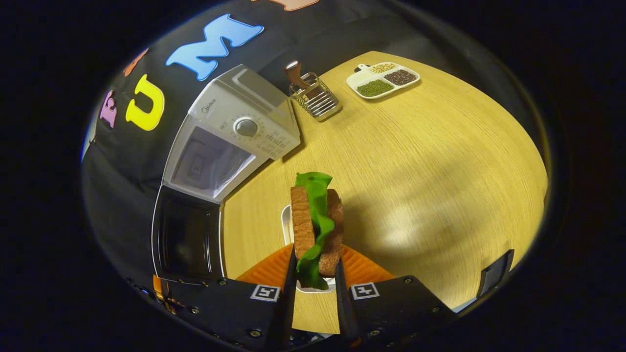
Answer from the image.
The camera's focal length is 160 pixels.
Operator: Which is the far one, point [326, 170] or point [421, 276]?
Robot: point [326, 170]
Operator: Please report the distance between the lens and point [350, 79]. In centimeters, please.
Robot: 30.7
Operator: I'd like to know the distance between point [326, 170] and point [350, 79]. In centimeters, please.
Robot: 27.6
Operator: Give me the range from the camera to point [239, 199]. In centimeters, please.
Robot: 44.7
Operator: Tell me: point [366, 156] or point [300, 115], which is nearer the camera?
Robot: point [366, 156]
